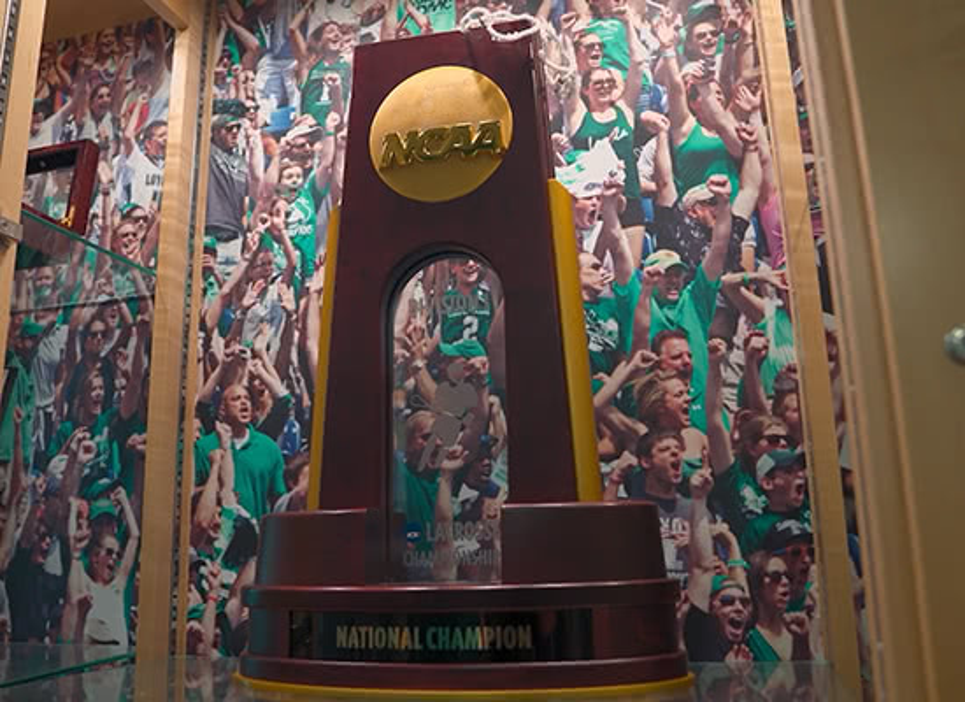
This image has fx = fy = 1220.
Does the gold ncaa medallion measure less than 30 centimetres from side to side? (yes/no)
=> yes
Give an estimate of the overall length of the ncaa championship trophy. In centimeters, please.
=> 59.3 centimetres
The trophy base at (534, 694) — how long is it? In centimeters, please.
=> 37.7 centimetres
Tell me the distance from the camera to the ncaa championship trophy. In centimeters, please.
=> 113.5 centimetres
